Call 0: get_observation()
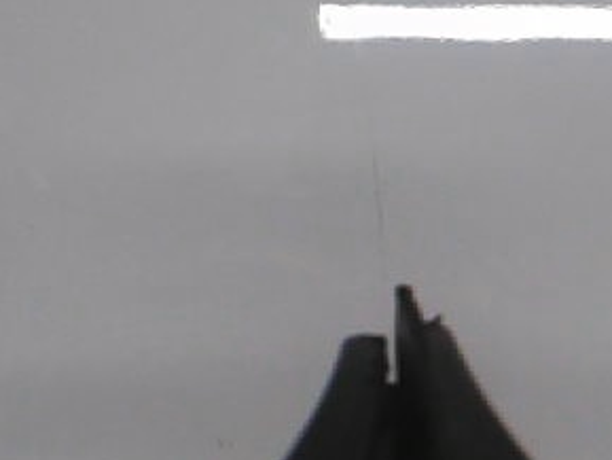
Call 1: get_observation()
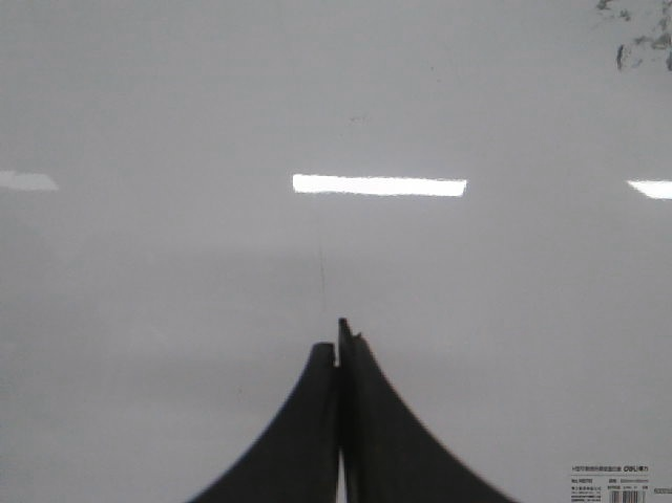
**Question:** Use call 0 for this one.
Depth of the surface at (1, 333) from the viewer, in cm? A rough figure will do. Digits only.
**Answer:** 33

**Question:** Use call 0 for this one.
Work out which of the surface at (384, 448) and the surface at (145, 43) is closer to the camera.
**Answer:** surface at (384, 448)

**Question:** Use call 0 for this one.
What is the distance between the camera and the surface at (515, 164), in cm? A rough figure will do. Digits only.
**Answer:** 30

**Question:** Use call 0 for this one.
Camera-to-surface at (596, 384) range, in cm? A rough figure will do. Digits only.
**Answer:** 30

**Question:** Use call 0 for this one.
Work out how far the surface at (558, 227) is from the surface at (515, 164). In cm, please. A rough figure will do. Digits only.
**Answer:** 2

